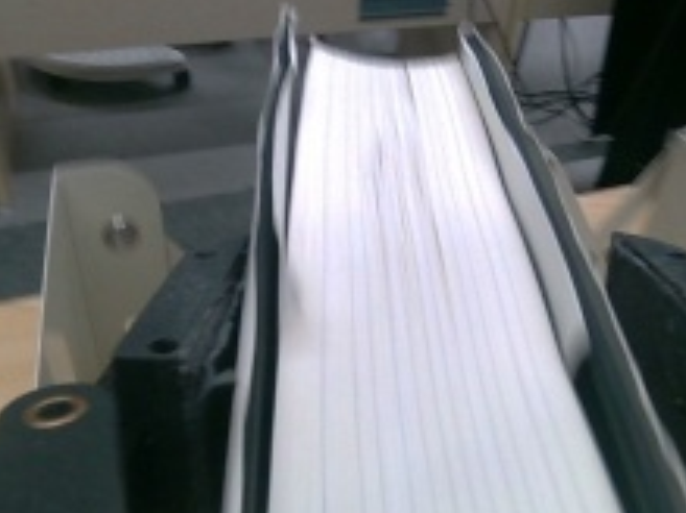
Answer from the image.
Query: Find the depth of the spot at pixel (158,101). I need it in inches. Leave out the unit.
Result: 69.0
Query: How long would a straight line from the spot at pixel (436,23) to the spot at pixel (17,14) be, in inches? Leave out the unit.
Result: 33.2
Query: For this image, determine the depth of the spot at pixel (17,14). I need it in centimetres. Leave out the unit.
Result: 120.3
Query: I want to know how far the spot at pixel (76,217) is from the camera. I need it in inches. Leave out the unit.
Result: 7.1
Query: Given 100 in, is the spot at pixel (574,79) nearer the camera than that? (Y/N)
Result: Y
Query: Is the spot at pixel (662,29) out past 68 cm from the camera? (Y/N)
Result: Y
